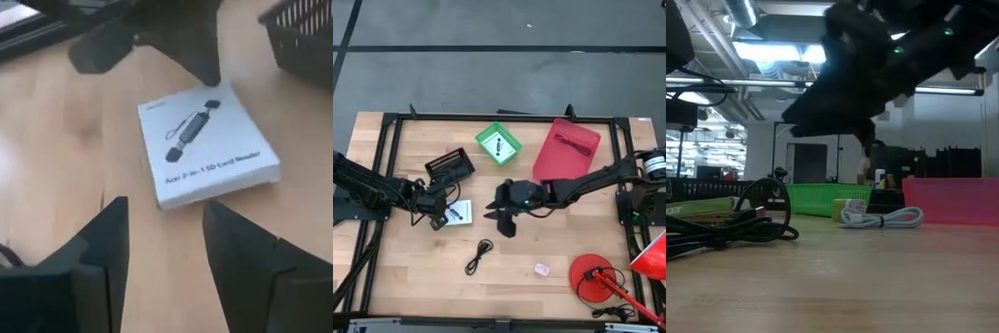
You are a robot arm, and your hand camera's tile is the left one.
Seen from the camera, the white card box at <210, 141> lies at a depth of 23.1 centimetres.
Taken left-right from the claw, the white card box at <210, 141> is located 3.7 centimetres right.
